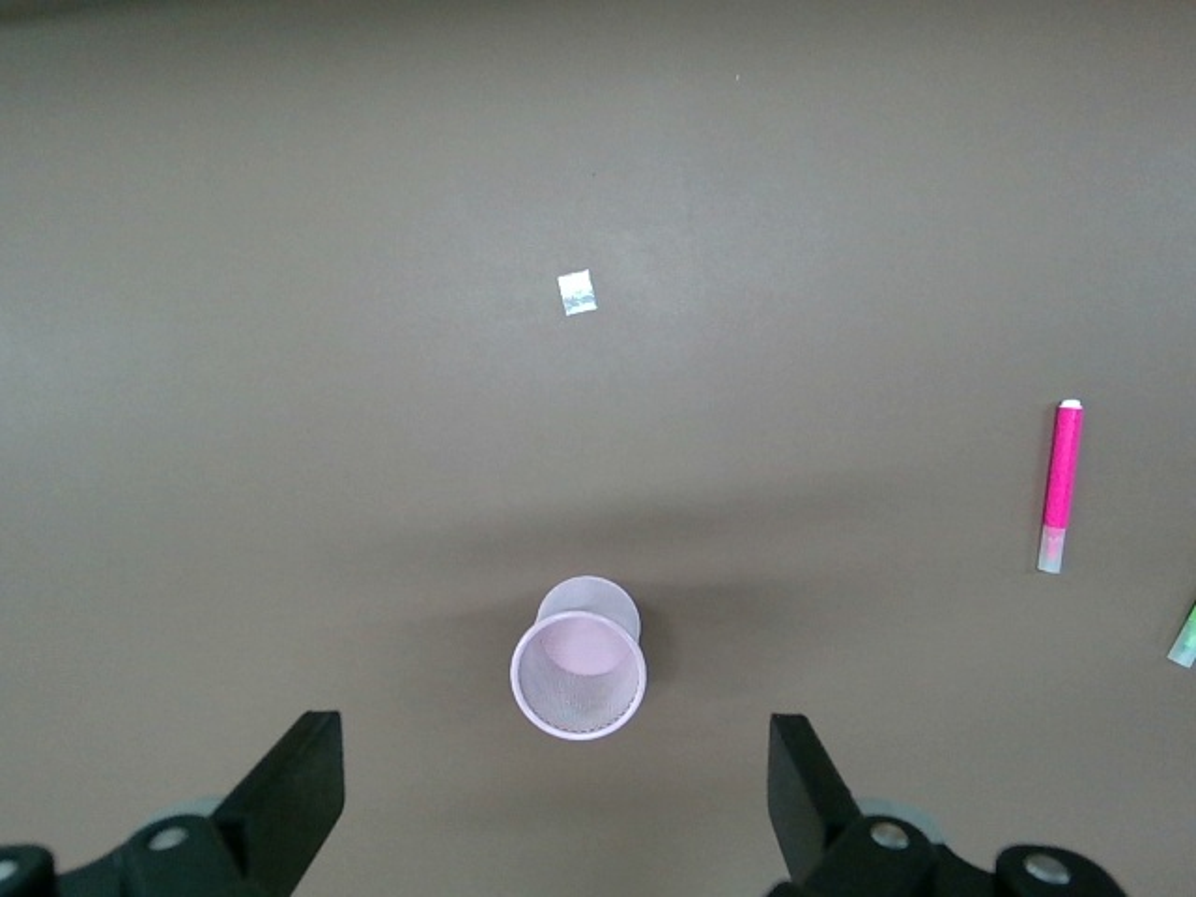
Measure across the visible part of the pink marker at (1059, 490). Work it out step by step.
Physical span ≈ 13.2 cm
Edges: (1050, 572), (1071, 400)
Apparent span = √((1071 - 1050)² + (572 - 400)²) = 173 px
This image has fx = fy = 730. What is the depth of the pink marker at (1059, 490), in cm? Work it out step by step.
Distance = focal length · physical span / apparent span = 730 · 13.2 / 173 = 55.7 cm
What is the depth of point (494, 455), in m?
0.560
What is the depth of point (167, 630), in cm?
58.8
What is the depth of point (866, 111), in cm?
51.9
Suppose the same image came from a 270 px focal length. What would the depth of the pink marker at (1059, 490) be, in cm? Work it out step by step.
Distance = focal length · physical span / apparent span = 270 · 13.2 / 173 = 20.6 cm
